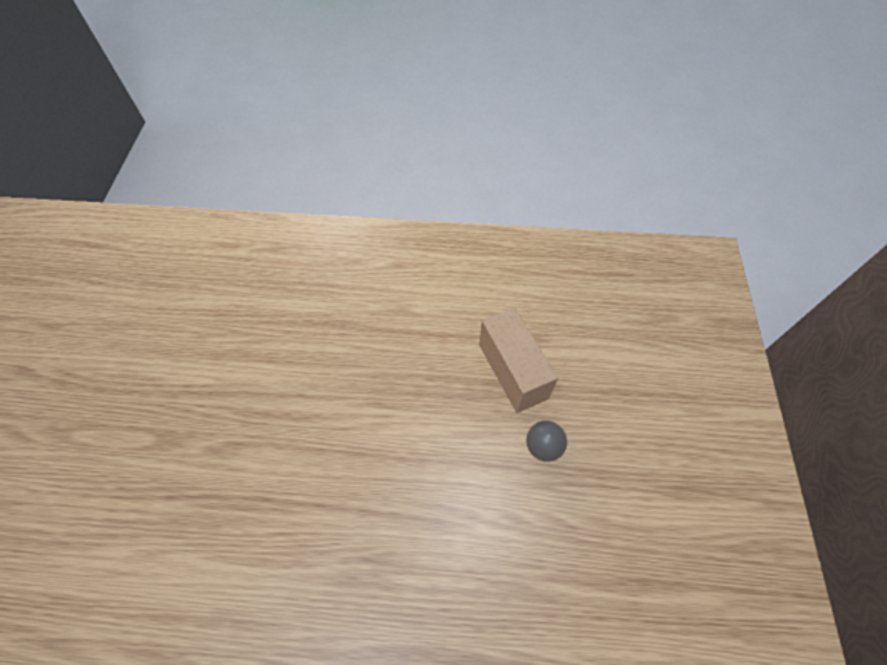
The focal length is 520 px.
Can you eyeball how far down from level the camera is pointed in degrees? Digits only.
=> 61
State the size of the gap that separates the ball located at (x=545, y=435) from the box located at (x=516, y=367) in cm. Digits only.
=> 2.4
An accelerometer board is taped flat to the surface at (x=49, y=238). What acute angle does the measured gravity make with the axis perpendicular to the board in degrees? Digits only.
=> 0
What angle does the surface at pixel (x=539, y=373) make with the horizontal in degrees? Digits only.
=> 0
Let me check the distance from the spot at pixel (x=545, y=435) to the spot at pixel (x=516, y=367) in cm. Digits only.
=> 7.5
